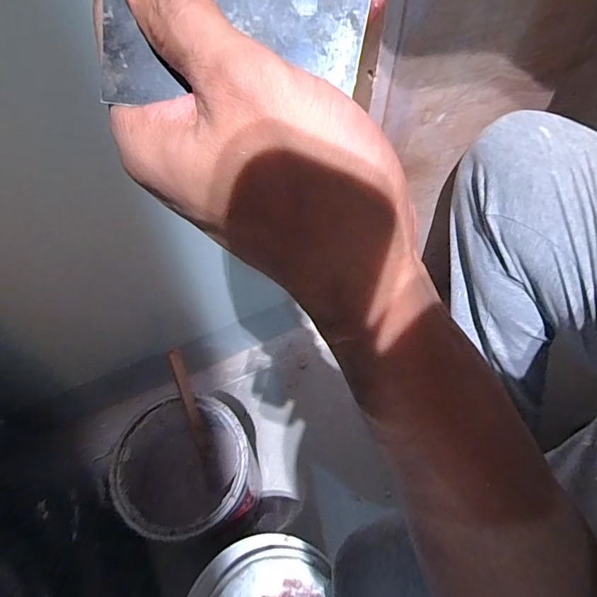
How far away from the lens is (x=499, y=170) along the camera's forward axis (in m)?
0.440

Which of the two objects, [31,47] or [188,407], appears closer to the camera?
[188,407]

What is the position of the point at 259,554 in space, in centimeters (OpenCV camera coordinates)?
(-3.7, 24.8, 39.7)

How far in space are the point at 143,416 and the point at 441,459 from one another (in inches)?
17.67

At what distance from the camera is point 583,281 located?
1.413 ft

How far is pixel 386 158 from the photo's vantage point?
113 mm

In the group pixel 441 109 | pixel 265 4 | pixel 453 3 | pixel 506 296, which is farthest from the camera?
pixel 506 296

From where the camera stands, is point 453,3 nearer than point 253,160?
No

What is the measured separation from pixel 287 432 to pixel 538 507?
55.8 centimetres

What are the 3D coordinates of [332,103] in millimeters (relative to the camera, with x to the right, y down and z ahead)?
(9, -52, 109)

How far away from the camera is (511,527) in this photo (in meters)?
0.162

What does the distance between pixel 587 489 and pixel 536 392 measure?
26.0 centimetres

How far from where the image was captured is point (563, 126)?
43.0 cm

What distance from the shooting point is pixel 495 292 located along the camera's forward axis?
50.5 cm

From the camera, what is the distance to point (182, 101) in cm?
12.3

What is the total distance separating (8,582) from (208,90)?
1.994ft

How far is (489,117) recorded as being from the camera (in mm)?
499

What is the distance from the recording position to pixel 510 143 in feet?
1.416

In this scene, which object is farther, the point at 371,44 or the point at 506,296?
the point at 506,296

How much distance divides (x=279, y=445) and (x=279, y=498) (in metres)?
0.081

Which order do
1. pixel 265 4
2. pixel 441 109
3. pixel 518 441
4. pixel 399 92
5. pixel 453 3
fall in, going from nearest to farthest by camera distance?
pixel 265 4 → pixel 518 441 → pixel 453 3 → pixel 399 92 → pixel 441 109

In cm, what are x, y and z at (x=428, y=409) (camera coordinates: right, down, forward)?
(4.4, 3.8, 13.8)

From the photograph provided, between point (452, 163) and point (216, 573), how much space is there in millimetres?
538
